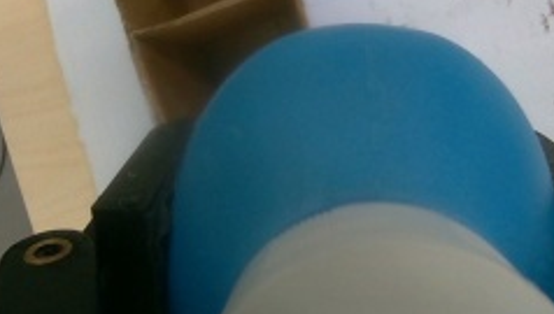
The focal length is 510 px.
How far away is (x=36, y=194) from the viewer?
1.645ft

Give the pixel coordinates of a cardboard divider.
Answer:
(219, 29)

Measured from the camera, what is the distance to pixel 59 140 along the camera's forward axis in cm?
48.8

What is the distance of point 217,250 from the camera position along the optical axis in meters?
0.07

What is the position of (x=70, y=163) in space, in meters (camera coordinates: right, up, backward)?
(-0.197, -0.006, -0.490)

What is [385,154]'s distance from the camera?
2.79 inches

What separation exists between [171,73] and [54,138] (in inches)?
8.62

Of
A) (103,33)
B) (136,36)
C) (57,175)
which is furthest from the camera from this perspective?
(57,175)

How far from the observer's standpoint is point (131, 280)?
0.257 feet

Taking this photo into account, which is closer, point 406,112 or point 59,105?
point 406,112

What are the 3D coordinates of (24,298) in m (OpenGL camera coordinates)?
(-0.031, -0.017, -0.064)

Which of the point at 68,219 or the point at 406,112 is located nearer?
the point at 406,112

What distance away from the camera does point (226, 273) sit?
7.2 cm

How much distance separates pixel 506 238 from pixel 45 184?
499 millimetres

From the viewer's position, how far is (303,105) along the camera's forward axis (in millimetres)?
76

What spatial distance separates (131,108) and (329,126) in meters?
0.41

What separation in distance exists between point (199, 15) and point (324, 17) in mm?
176

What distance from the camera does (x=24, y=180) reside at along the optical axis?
0.50m
